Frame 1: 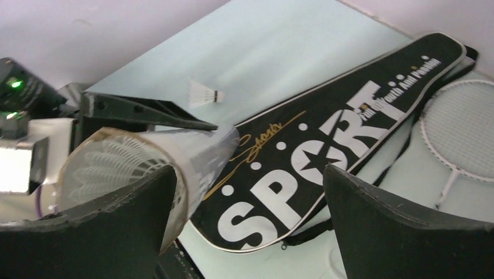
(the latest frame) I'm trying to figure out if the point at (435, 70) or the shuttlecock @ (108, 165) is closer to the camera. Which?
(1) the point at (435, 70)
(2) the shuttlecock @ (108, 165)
2
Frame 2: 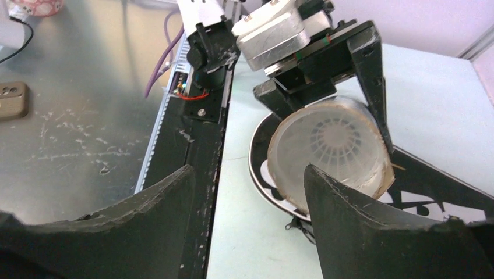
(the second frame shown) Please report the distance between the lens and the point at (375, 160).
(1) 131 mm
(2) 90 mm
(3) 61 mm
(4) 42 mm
1
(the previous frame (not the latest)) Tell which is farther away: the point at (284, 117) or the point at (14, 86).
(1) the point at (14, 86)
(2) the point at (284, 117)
2
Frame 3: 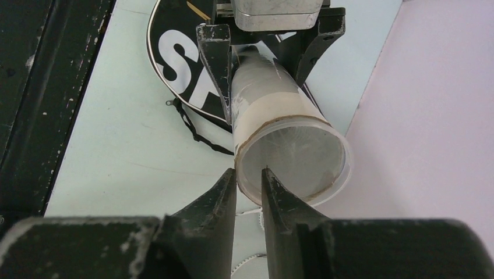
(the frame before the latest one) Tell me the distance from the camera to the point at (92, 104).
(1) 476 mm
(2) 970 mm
1
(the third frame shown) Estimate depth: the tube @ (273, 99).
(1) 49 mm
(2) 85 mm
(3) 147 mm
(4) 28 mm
3
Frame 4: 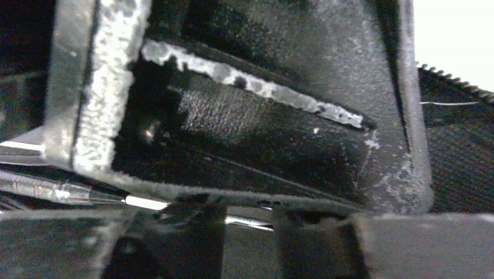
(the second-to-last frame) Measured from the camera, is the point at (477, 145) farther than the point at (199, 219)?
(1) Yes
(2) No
1
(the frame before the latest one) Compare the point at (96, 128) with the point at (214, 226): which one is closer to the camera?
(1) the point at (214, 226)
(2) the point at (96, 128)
1
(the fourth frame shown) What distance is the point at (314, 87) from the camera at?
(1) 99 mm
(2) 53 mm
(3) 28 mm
2
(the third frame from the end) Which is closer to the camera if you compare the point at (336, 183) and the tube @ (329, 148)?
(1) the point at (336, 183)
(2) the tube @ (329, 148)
1
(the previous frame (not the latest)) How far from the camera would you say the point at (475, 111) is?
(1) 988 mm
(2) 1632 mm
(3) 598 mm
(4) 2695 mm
3
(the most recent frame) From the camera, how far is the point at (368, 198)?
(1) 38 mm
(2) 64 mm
2
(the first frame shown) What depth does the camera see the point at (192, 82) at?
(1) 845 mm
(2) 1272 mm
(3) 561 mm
3
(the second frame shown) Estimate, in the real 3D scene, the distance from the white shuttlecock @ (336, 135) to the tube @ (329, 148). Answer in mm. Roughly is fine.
10 mm
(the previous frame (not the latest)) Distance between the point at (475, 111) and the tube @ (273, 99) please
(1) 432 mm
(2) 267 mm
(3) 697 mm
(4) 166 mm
3
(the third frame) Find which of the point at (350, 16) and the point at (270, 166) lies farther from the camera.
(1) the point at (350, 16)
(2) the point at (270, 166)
1
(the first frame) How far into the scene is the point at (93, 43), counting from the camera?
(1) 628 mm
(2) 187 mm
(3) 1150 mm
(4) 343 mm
1
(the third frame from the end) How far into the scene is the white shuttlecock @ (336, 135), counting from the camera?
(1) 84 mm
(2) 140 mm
2
